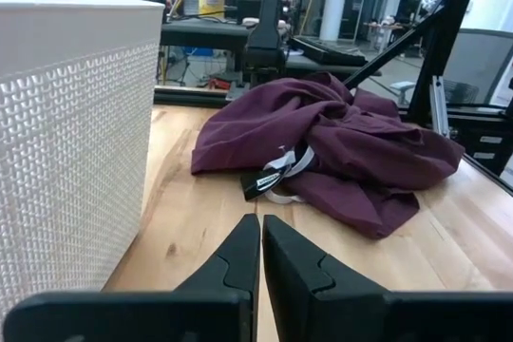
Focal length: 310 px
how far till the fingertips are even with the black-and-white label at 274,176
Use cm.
Approximately 31.0 cm.
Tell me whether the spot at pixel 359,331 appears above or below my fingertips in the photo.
Below.
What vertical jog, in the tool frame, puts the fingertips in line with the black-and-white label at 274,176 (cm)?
Down 9.5 cm.
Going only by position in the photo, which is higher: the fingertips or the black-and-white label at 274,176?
The black-and-white label at 274,176.
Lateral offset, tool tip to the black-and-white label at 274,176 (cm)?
Right 4.6 cm.
